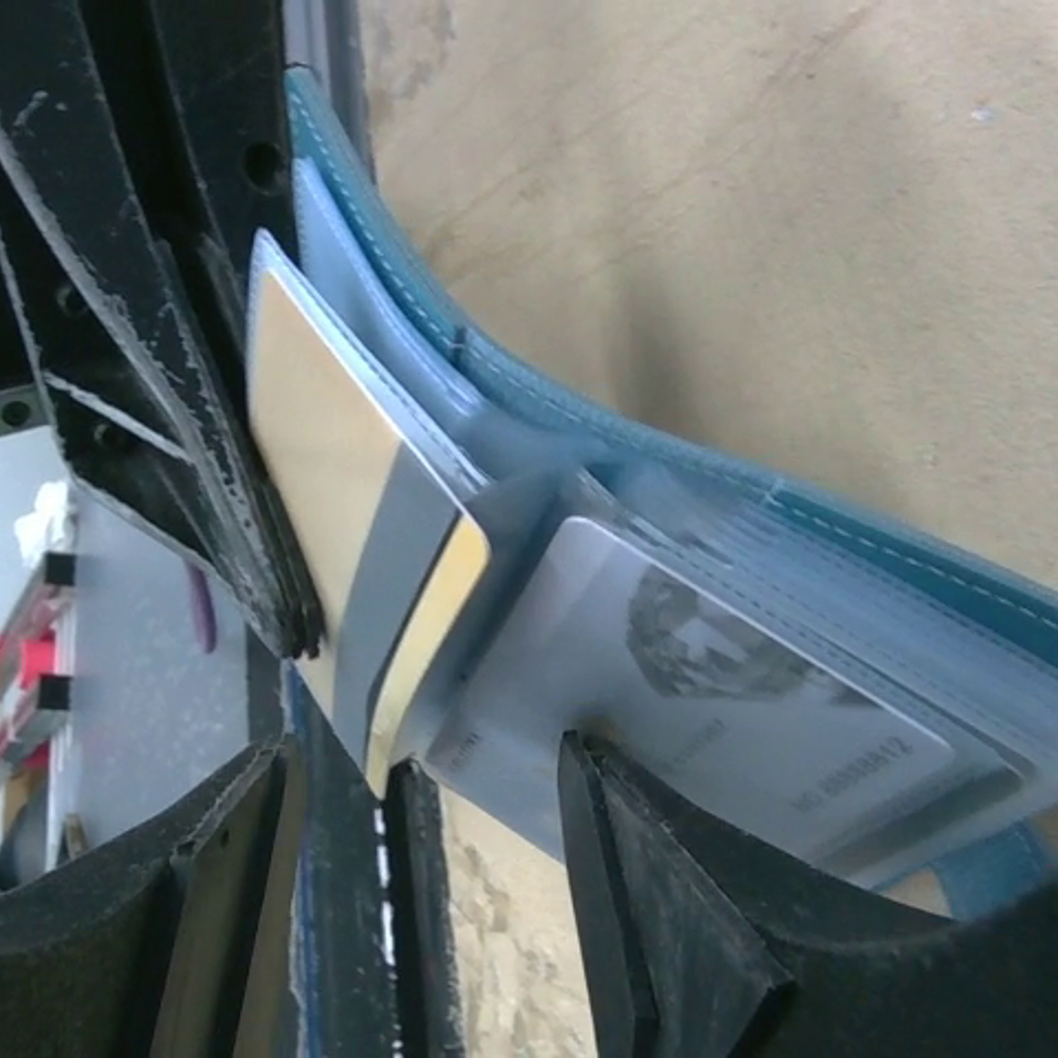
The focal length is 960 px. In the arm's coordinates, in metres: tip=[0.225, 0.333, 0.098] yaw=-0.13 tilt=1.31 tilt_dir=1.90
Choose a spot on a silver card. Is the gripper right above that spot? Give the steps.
Silver card: at (750, 695)
Where the gripper would land: (495, 778)
Gap right in the picture ~ 0.046 m
Gap up in the picture ~ 0.008 m
Picture right, in the arm's axes = (cos(yaw), sin(yaw)) = (cos(-0.13), sin(-0.13)) = (0.992, -0.130)
Picture up, in the arm's axes = (-sin(yaw), cos(yaw)) = (0.130, 0.992)
Move = gap right * picture right + gap up * picture up = 0.046 * (0.992, -0.130) + 0.008 * (0.130, 0.992) = (0.047, 0.002) m
Goal = tip + move = (0.225, 0.333) + (0.047, 0.002) = (0.272, 0.335) m
Distance to move = sqrt(0.047**2 + 0.002**2) = 0.047 m
Lined up (within 0.02 m)? 0.047 >= 0.02, so no
